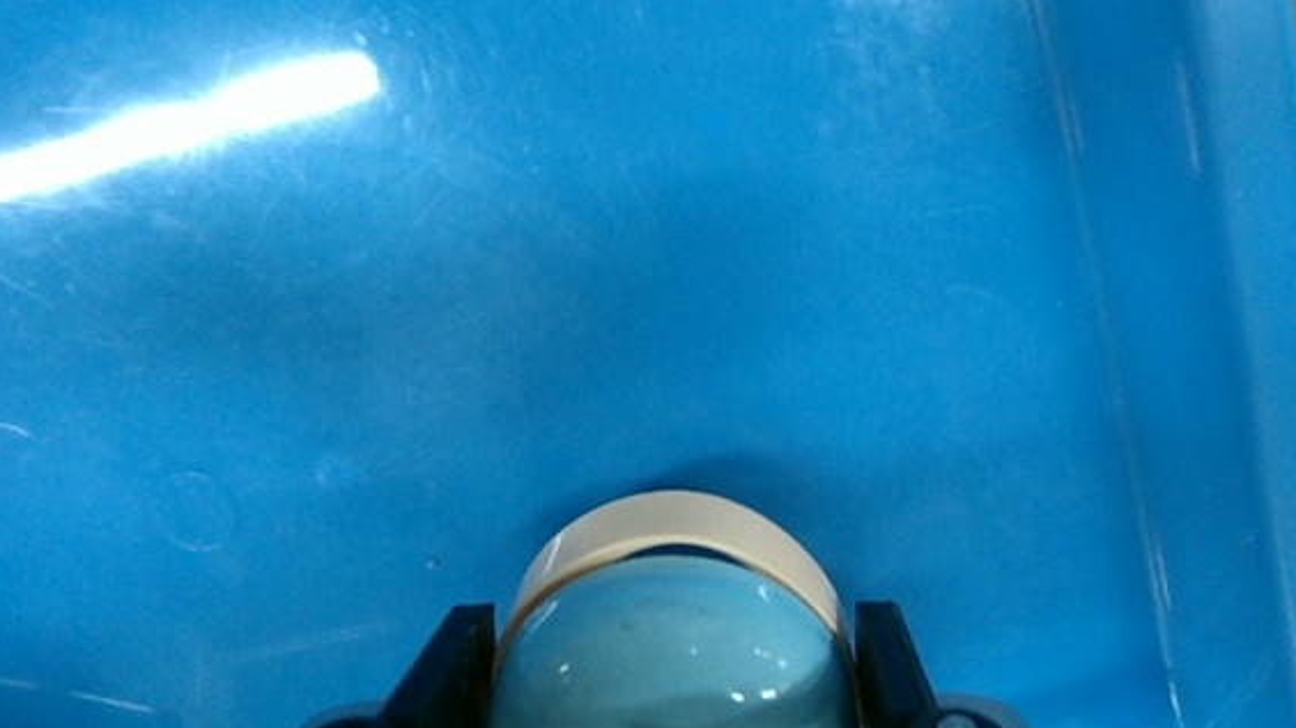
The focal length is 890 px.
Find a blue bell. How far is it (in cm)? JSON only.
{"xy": [676, 690], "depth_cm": 12.0}
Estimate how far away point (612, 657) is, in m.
0.12
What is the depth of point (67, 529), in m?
0.17
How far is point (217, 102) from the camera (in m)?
0.15
